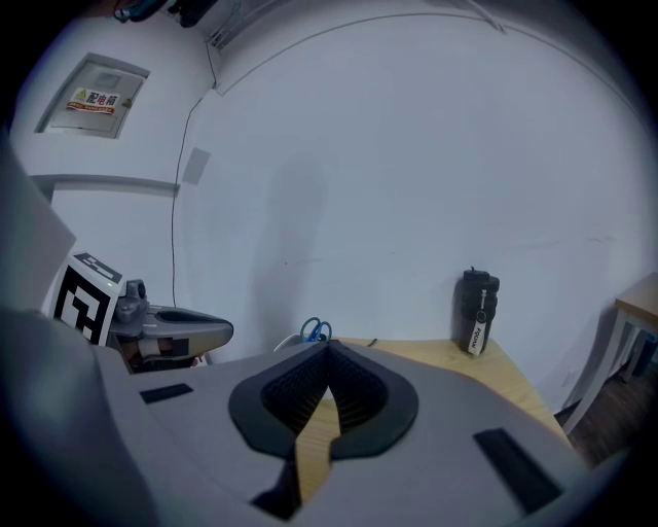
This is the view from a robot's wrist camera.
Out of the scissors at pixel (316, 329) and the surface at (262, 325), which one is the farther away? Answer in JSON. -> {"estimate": "surface at (262, 325)"}
